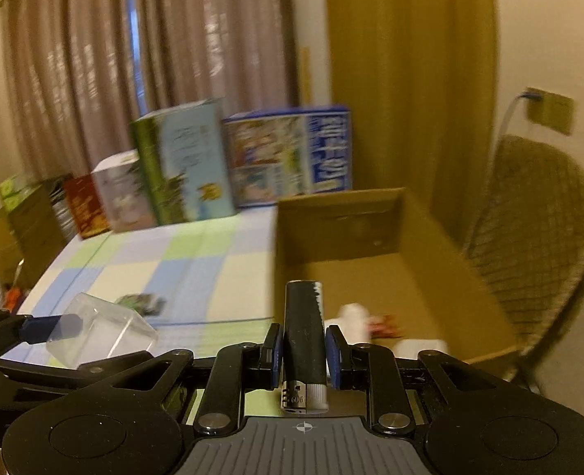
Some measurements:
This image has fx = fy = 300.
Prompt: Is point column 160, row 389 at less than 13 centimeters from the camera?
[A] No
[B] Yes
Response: B

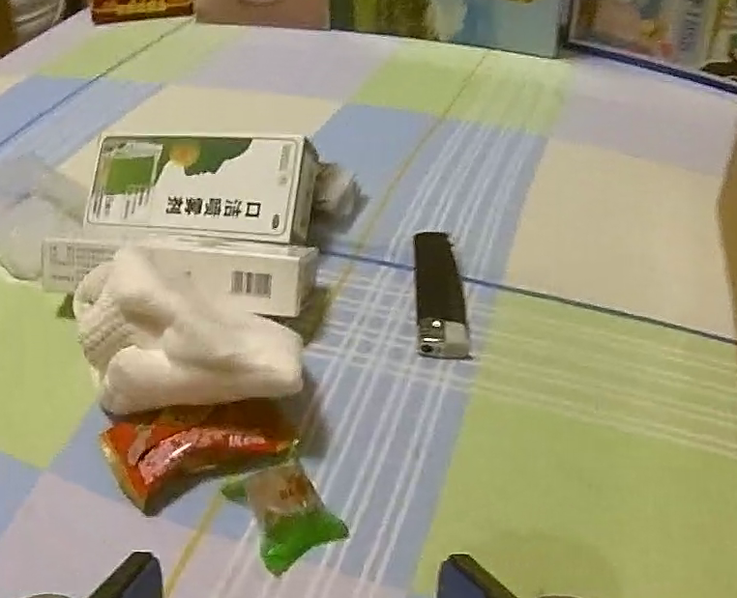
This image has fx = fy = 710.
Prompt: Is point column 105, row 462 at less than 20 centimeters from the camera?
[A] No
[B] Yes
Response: A

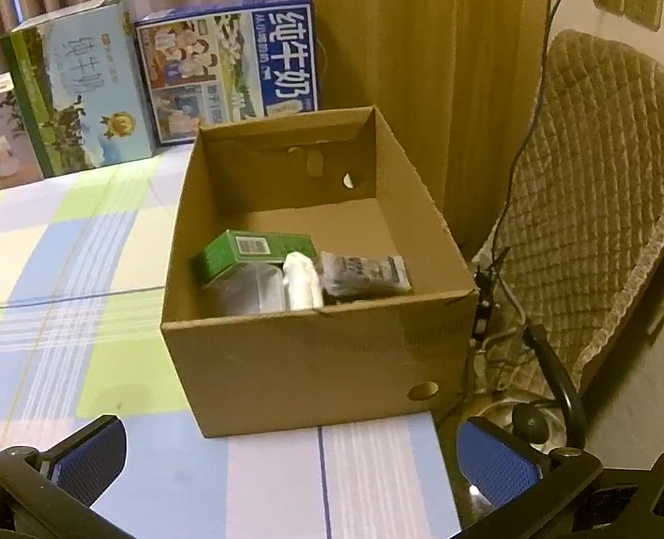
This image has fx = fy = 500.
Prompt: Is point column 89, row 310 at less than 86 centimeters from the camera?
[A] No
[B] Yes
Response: B

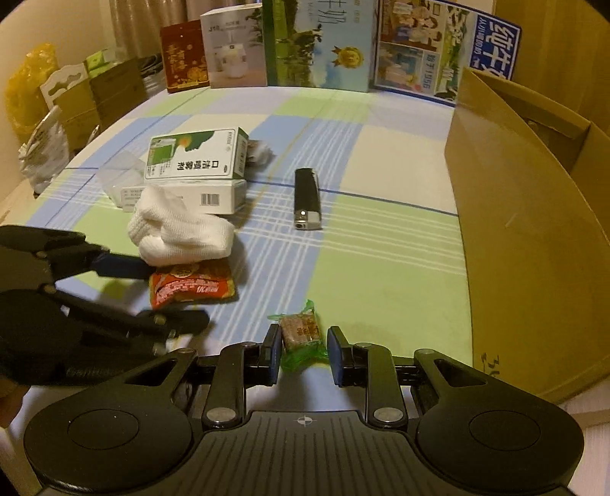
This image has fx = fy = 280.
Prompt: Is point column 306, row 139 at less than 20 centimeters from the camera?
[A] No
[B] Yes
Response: A

